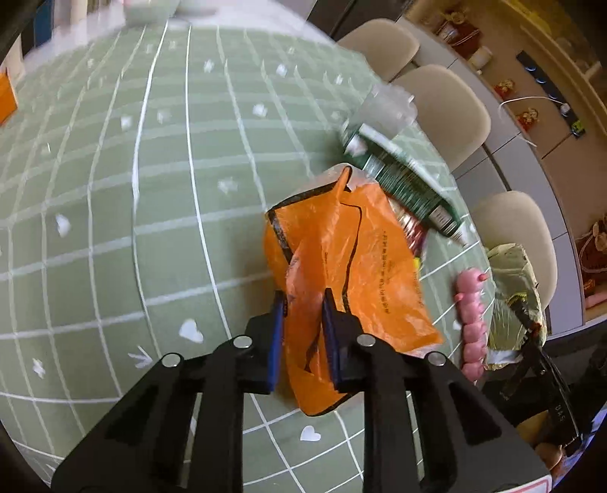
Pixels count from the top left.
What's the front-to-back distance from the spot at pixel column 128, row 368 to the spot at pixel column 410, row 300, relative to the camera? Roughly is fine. 5 cm
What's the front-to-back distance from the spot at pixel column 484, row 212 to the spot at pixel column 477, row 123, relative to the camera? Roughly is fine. 19 cm
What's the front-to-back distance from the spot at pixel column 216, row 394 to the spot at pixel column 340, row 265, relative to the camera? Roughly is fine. 7 cm
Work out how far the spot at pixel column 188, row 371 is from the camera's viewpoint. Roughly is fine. 6 cm
